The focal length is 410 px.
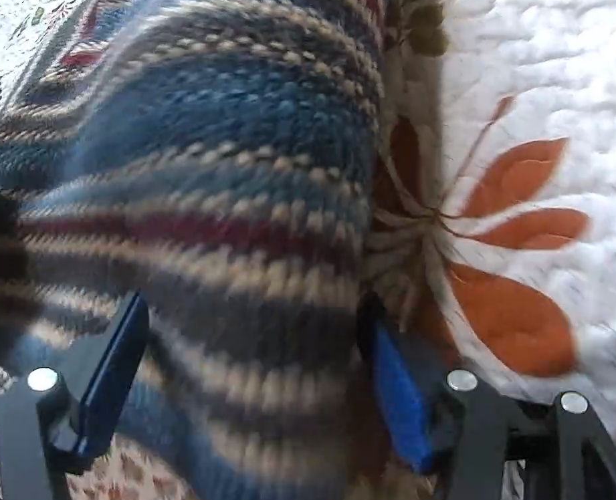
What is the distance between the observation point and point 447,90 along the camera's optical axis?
0.161 metres

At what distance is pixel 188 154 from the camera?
106 mm

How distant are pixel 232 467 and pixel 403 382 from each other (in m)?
0.054

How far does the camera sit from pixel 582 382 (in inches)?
4.51

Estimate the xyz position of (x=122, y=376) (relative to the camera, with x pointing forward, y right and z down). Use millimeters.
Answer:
(90, -44, 32)

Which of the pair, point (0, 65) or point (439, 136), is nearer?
point (439, 136)

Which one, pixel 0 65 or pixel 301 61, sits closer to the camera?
pixel 301 61

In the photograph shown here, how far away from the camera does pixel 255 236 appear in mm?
99

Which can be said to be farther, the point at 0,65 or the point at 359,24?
the point at 0,65

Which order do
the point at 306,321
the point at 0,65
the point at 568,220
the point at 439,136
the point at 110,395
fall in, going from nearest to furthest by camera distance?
the point at 110,395, the point at 306,321, the point at 568,220, the point at 439,136, the point at 0,65

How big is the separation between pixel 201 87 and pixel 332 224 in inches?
2.10

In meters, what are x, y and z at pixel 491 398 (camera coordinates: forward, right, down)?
(0.076, 0.039, 0.031)

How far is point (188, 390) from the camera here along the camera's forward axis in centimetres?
11.1

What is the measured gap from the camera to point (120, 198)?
0.415 ft

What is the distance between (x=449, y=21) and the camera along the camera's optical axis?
0.170 meters

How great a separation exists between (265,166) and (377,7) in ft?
0.267

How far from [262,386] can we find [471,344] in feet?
0.253

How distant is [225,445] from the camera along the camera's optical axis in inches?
4.08

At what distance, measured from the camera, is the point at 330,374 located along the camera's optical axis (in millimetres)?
108

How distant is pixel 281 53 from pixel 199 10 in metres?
0.033

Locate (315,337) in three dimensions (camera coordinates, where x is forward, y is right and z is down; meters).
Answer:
(0.104, 0.002, 0.023)

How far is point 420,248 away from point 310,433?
0.256 ft

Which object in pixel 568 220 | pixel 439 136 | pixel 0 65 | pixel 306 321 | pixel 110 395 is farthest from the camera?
pixel 0 65
